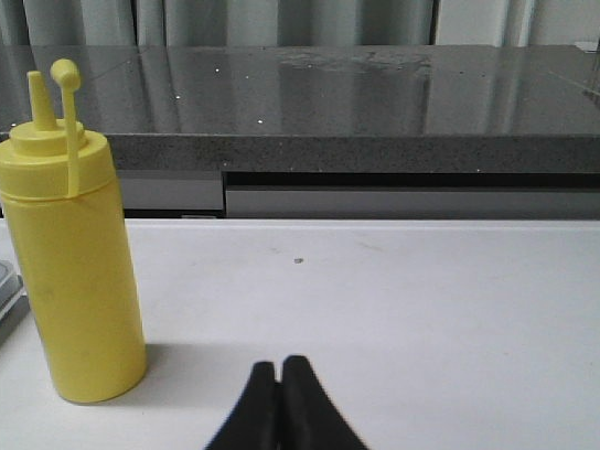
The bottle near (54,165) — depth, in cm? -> 27.6 cm
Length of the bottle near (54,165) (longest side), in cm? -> 19.8 cm
